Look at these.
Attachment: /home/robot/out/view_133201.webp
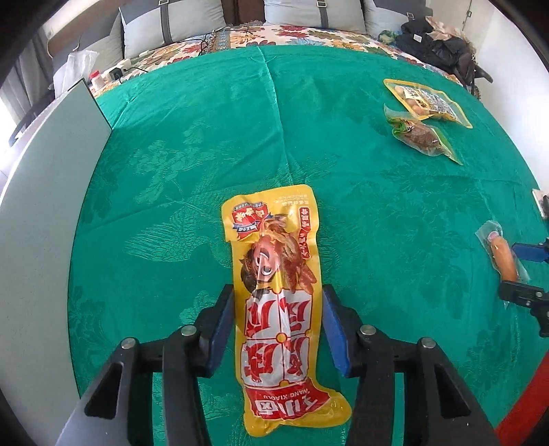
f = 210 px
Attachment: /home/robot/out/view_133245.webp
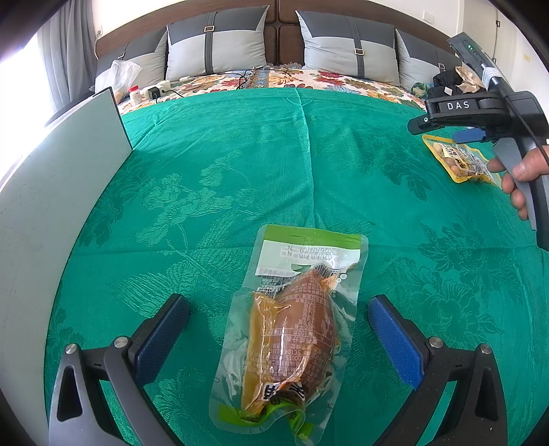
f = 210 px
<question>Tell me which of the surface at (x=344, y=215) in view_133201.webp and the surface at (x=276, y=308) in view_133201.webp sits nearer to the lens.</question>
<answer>The surface at (x=276, y=308) in view_133201.webp.</answer>
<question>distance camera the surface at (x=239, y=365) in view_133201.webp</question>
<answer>9.8 cm.</answer>
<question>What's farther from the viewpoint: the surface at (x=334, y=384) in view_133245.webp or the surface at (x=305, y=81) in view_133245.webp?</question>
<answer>The surface at (x=305, y=81) in view_133245.webp.</answer>
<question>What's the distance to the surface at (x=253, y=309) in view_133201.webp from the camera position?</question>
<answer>10.7 cm.</answer>
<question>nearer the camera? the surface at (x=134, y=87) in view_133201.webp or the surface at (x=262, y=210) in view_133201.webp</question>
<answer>The surface at (x=262, y=210) in view_133201.webp.</answer>
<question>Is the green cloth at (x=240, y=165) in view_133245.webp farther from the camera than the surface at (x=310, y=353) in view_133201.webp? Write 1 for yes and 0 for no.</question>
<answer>1</answer>
